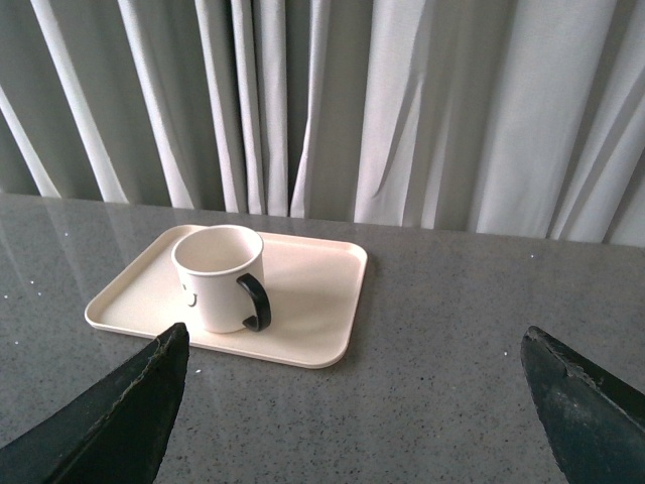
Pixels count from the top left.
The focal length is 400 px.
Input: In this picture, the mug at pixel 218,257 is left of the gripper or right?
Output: left
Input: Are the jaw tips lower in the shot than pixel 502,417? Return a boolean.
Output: false
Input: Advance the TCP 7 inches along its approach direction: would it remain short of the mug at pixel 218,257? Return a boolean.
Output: true
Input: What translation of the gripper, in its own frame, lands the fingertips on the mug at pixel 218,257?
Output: 5.1 inches to the left, 6.7 inches down and 12.4 inches forward
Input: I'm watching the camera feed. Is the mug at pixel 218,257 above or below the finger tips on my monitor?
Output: above
